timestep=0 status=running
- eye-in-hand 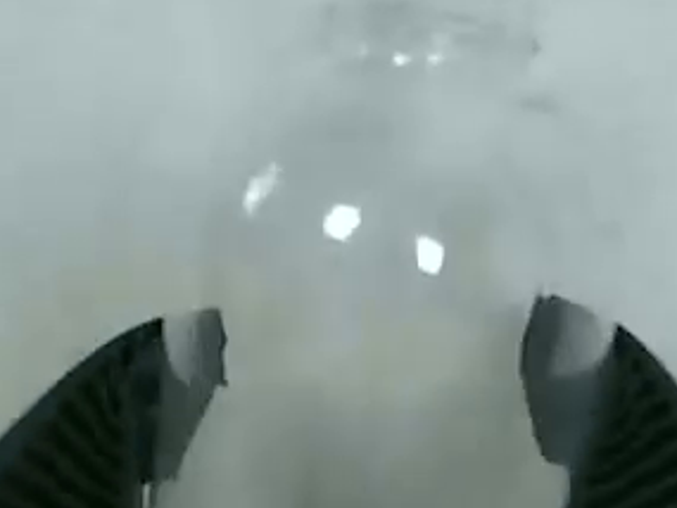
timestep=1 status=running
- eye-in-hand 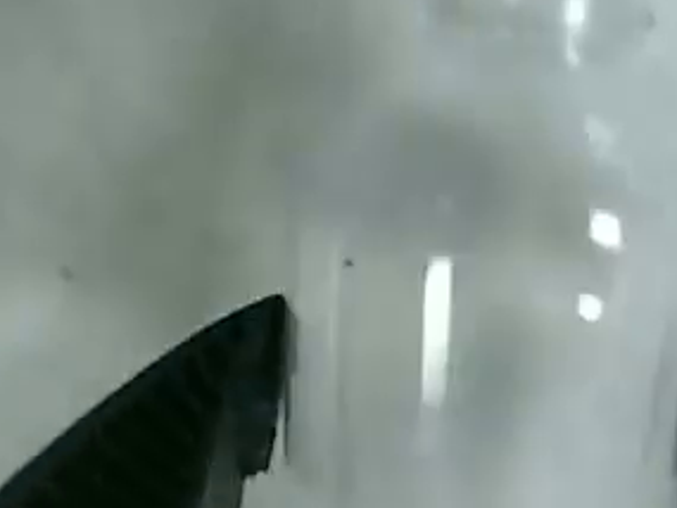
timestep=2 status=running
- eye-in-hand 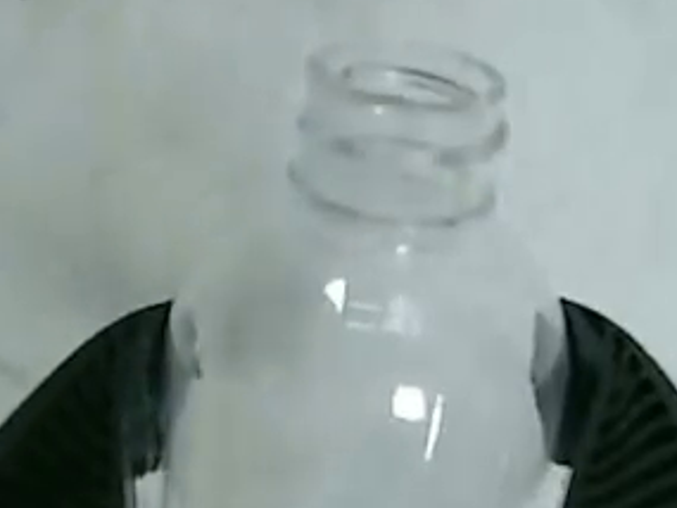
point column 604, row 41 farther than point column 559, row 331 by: 1.3 inches
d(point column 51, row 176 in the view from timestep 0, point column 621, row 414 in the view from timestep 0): 3.4 inches
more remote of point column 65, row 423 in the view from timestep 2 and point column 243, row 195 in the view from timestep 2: Point column 243, row 195 in the view from timestep 2
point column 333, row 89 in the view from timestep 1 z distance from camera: 5.5 inches
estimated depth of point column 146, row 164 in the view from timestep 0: 5.9 inches
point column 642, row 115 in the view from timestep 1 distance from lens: 5.6 inches
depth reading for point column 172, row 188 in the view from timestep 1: 5.5 inches
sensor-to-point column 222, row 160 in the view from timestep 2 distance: 7.2 inches
